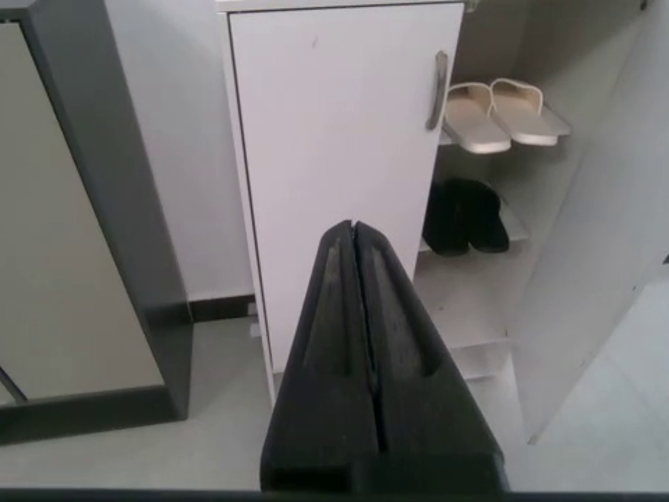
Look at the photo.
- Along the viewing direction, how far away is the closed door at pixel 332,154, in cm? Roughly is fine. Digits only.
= 52
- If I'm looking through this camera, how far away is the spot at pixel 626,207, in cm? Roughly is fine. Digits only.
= 54
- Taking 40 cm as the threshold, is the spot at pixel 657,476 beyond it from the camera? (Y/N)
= Y.
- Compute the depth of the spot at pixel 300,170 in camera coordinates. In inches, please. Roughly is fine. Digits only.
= 21
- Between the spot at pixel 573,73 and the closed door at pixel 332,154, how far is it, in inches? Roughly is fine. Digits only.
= 14
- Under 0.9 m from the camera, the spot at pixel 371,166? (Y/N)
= Y.
